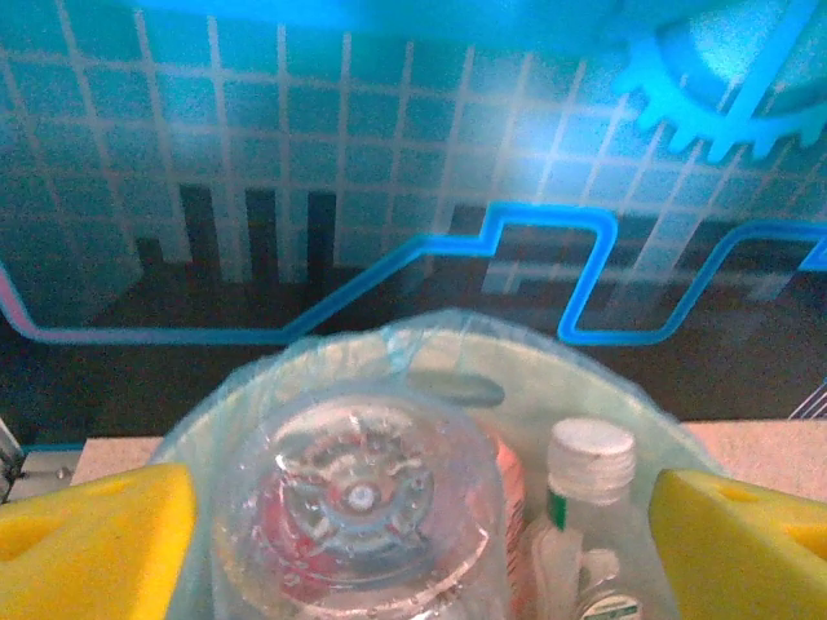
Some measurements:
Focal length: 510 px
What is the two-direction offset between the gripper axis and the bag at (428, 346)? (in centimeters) Right 0.4 centimeters, then down 6.6 centimeters.
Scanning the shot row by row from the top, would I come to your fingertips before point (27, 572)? Yes.
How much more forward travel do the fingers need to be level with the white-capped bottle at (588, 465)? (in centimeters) 10.7 centimeters.
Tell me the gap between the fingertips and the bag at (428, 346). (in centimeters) 17.5 centimeters.
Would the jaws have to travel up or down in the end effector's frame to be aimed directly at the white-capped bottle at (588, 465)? Down.
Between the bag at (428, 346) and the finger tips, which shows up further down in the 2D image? The finger tips.
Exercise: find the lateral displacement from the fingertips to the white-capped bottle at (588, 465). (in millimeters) Right 78 millimeters.
